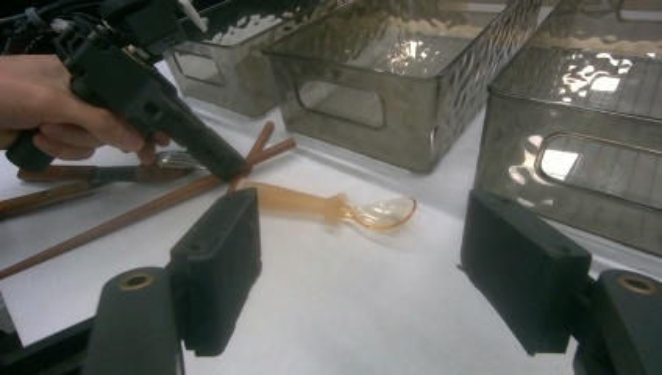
### So how far away from us is the surface at 595,42 in this picture?
34.1cm

### Need depth of the surface at 606,153 from the camera.
19.7cm

### How big is the depth gap between the surface at 603,17 and the surface at 108,72?
12.2cm

### What distance separates the surface at 288,27 from the camera?
33.2cm

### Checking: how far is the surface at 606,153 from the surface at 402,50?
27.7cm

### From where this photo was taken, how far away is the surface at 99,291?
21.7cm

### How far is the surface at 402,50 from me, looking through this camera?
41.8cm

